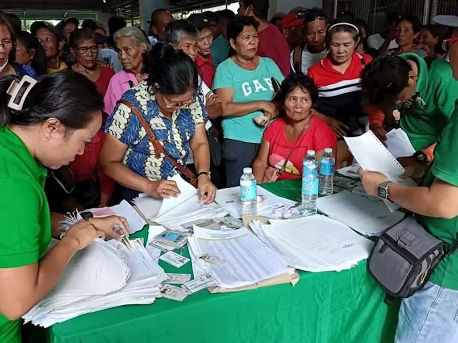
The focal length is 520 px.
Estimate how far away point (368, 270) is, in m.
1.645
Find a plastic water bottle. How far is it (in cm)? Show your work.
Position in the image: (309, 184)
Endpoints: (307, 215), (311, 150)
Size in the image = √((311 - 307)² + (215 - 150)²) = 65 px
True size ≈ 24.6 cm
Depth = focal length · true size / size in the image = 520 · 24.6 / 65 = 196.8 cm
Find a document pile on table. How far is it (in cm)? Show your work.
Position in the image: (101, 283)
Endpoints: (23, 317), (154, 261)
Size in the image = √((154 - 23)² + (317 - 261)²) = 142 px
True size ≈ 39.3 cm
Depth = focal length · true size / size in the image = 520 · 39.3 / 142 = 143.9 cm
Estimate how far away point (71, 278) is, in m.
1.411
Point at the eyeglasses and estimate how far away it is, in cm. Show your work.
Position in the image: (177, 103)
Endpoints: (164, 103), (195, 101)
Size in the image = √((195 - 164)² + (103 - 101)²) = 31 px
True size ≈ 12.0 cm
Depth = focal length · true size / size in the image = 520 · 12.0 / 31 = 201.3 cm
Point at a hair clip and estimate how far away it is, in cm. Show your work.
Position in the image: (19, 92)
Endpoints: (11, 108), (28, 76)
Size in the image = √((28 - 11)² + (108 - 76)²) = 36 px
True size ≈ 9.0 cm
Depth = focal length · true size / size in the image = 520 · 9.0 / 36 = 130.0 cm
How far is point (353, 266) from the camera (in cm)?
162.9
